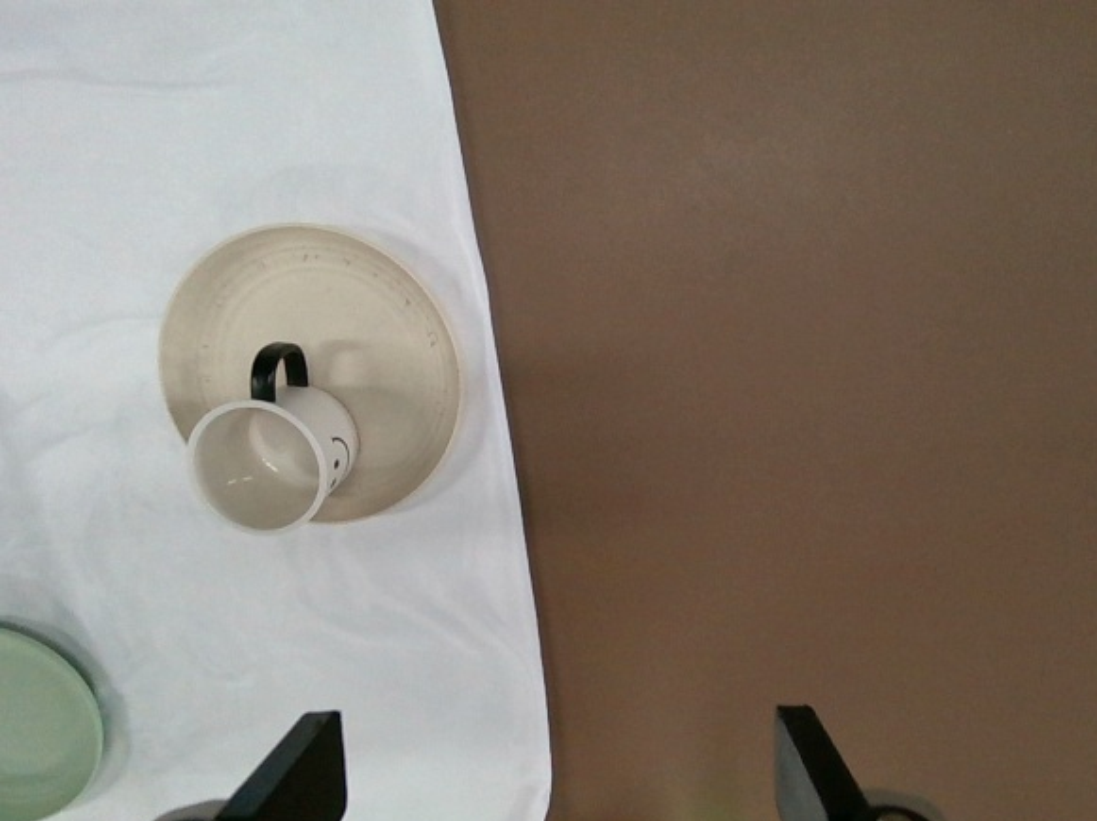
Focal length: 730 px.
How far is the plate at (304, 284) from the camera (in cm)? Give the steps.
Actual span ≈ 22.7 cm
Edges: (181, 282), (449, 445)
Apparent span = sqrt((449 - 181)^2 + (445 - 282)^2) = 314 px
Distance = focal length * actual span / apparent span = 730 * 22.7 / 314 = 52.8 cm
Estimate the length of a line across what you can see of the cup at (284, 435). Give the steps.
Actual span ≈ 11.4 cm
Edges: (217, 513), (323, 391)
Apparent span = sqrt((323 - 217)^2 + (513 - 391)^2) = 162 px
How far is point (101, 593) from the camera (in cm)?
61.1
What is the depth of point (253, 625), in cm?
61.7
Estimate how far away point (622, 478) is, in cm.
58.8
